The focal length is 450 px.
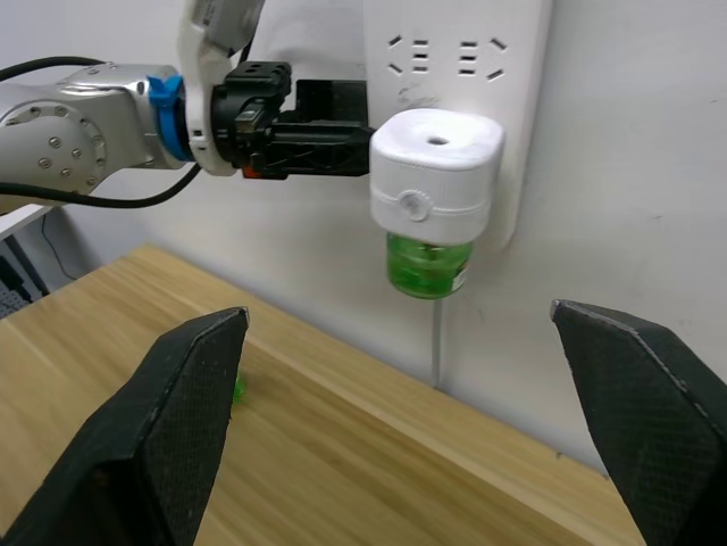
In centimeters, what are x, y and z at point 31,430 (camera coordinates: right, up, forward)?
(-30.2, -14.3, 40.0)

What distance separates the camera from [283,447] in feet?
1.197

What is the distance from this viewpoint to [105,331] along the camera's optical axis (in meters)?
0.499

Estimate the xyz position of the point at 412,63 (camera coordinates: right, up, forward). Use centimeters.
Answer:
(2.4, 10.3, 21.5)

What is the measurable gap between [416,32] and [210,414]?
0.195m

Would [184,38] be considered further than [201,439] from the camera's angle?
Yes

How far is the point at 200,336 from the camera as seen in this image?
8.0cm

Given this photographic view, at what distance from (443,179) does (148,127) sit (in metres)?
0.173

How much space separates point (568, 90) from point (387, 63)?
90 mm

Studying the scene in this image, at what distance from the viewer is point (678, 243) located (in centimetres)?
22.6

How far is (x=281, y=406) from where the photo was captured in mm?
396

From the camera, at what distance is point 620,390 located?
0.253 feet

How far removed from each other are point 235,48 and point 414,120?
0.364ft

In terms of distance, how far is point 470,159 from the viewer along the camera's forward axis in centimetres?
17.3

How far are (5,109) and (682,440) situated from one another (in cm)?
26.9

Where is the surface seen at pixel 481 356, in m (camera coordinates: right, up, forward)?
(0.096, -0.068, 0.362)

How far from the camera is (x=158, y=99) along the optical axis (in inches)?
9.25

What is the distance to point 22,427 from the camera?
405 mm

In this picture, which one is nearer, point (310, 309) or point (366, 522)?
point (366, 522)

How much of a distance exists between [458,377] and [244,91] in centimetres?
28.6

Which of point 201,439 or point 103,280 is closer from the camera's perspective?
point 201,439

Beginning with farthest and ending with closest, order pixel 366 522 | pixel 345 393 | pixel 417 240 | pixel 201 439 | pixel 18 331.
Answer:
pixel 18 331, pixel 345 393, pixel 366 522, pixel 417 240, pixel 201 439

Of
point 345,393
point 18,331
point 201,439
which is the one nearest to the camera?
point 201,439
